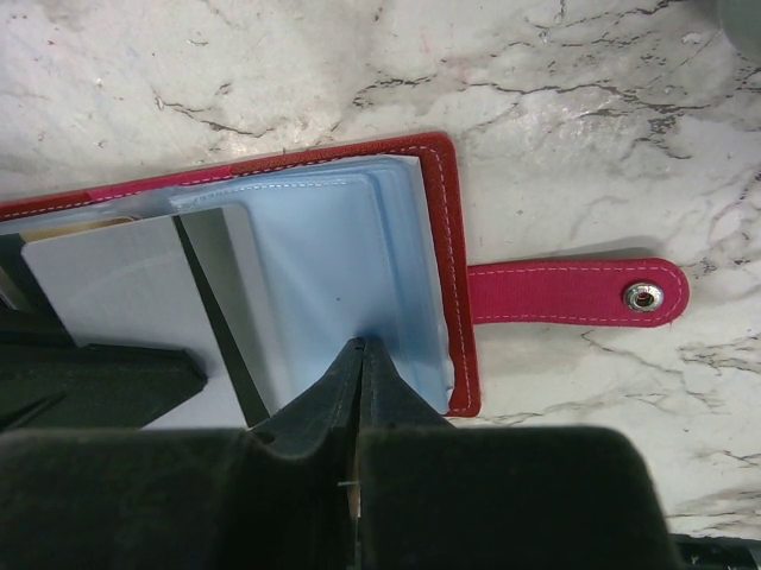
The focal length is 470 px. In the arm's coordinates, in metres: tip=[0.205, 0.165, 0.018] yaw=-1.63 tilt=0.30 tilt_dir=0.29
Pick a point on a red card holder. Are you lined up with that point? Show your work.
Red card holder: at (521, 291)
Spot straight below the gripper: (369, 333)
Gap right in the picture ~ 0.046 m
Gap up in the picture ~ 0.021 m
Picture right, in the arm's axes = (cos(yaw), sin(yaw)) = (cos(-1.63), sin(-1.63)) = (-0.059, -0.998)
Picture up, in the arm's axes = (-sin(yaw), cos(yaw)) = (0.998, -0.059)
Move = gap right * picture right + gap up * picture up = 0.046 * (-0.059, -0.998) + 0.021 * (0.998, -0.059) = (0.018, -0.047) m
Target = tip + move = (0.205, 0.165) + (0.018, -0.047) = (0.223, 0.118) m
Distance to move = sqrt(0.018**2 + (-0.047)**2) = 0.050 m
Lined up (within 0.02 m)? 0.050 >= 0.02, so no
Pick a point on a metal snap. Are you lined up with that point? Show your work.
Metal snap: at (643, 297)
Spot straight below the gripper: (369, 333)
Gap right in the picture ~ 0.078 m
Gap up in the picture ~ 0.025 m
Picture right, in the arm's axes = (cos(yaw), sin(yaw)) = (cos(-1.63), sin(-1.63)) = (-0.059, -0.998)
Picture up, in the arm's axes = (-sin(yaw), cos(yaw)) = (0.998, -0.059)
Move = gap right * picture right + gap up * picture up = 0.078 * (-0.059, -0.998) + 0.025 * (0.998, -0.059) = (0.020, -0.079) m
Target = tip + move = (0.205, 0.165) + (0.020, -0.079) = (0.225, 0.086) m
Distance to move = sqrt(0.020**2 + (-0.079)**2) = 0.081 m
Lined up (within 0.02 m)? 0.081 >= 0.02, so no
